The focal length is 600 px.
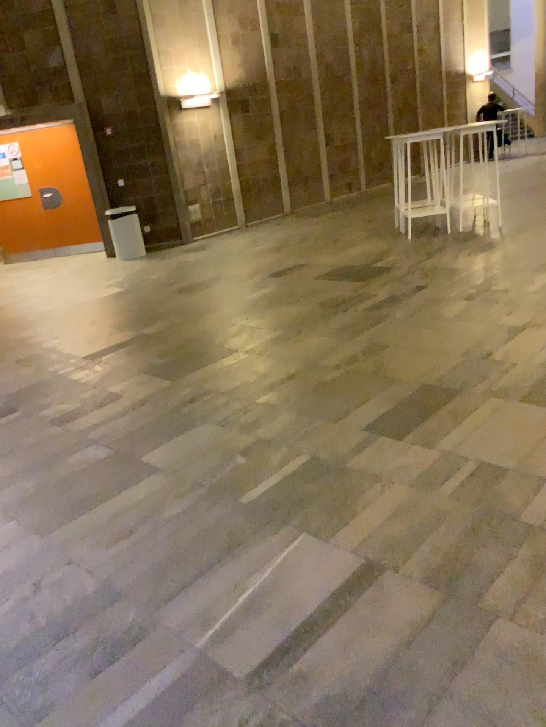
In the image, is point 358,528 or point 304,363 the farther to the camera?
point 304,363

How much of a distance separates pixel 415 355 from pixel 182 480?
173cm

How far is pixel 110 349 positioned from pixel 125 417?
4.61 ft

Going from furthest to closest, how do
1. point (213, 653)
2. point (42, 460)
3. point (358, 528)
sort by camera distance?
point (42, 460), point (358, 528), point (213, 653)

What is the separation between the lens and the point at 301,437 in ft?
9.80

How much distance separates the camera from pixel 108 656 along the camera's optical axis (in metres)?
1.81

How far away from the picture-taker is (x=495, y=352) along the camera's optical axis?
3.60 m

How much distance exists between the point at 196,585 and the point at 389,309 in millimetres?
3105

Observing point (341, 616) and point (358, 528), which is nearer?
point (341, 616)

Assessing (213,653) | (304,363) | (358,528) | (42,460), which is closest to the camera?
(213,653)

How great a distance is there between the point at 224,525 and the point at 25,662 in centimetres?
82

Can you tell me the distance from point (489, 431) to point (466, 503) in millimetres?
580

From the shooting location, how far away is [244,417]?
330 centimetres

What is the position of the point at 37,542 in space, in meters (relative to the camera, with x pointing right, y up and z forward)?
(-0.95, -0.76, 2.45)

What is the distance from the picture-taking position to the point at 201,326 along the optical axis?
499cm

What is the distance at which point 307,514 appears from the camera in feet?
7.75

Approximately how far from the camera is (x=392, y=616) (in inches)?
70.9

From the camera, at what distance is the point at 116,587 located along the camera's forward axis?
2.10 metres

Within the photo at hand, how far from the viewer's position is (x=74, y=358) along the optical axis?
4.75 metres

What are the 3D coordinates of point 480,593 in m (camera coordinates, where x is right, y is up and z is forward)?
(0.64, -0.73, 1.84)

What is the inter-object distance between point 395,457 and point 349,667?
44.7 inches

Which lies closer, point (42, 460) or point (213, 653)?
point (213, 653)

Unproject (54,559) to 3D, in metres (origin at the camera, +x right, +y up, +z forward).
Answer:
(-0.84, -0.78, 2.32)
